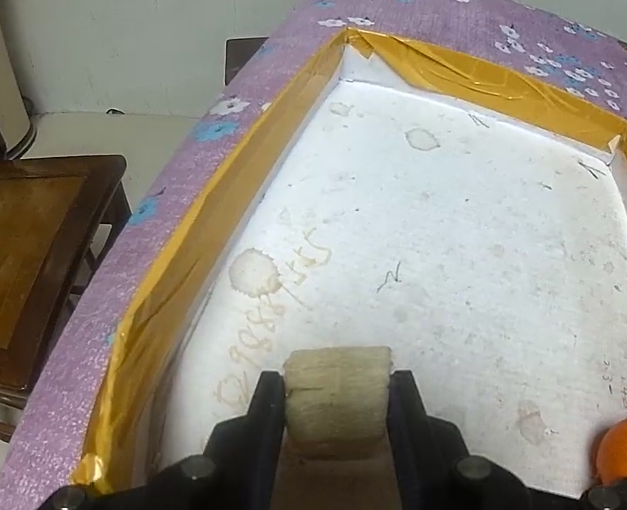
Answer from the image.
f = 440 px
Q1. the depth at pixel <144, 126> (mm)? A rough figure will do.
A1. 1584

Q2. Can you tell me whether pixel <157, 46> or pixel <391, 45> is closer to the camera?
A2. pixel <391, 45>

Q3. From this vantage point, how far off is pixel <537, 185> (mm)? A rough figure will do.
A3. 248

